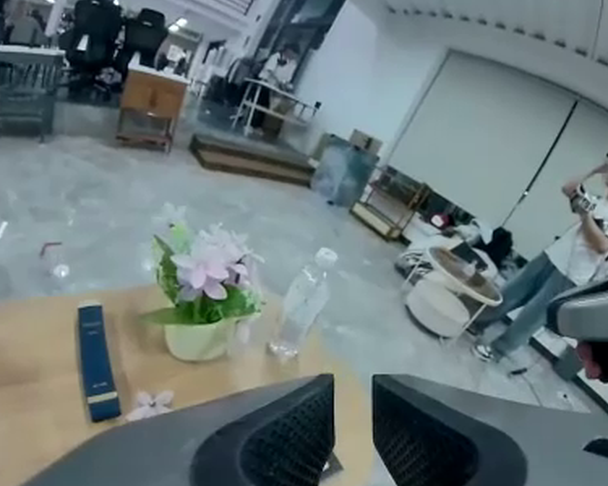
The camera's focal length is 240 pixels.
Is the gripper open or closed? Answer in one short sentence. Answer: The gripper is open, with a gap between its jaws.
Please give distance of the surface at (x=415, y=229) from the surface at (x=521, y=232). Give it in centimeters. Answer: around 120.5 cm
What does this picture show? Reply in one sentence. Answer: A gripper reaches over a wooden table holding a potted plant with pale flowers, a clear bottle and a dark blue box, in a large room with people and furniture in the background.
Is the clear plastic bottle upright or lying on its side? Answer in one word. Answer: Upright
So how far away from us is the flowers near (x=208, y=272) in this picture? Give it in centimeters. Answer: around 32.4 cm
